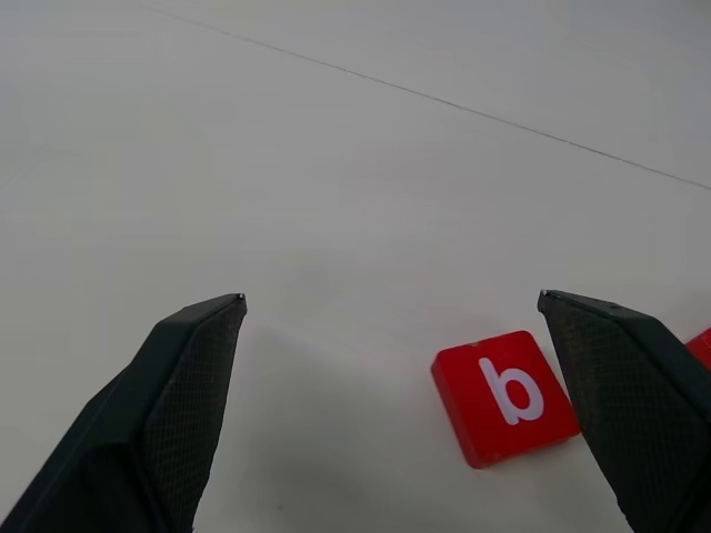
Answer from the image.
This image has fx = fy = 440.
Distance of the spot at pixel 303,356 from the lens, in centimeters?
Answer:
12.4 centimeters
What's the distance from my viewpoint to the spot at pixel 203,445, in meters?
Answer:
0.075 meters
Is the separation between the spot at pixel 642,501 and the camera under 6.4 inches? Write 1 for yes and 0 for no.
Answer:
1
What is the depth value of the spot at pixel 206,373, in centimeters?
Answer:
7.7 centimeters
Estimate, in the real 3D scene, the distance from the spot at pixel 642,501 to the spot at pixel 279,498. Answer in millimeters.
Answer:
67 millimeters
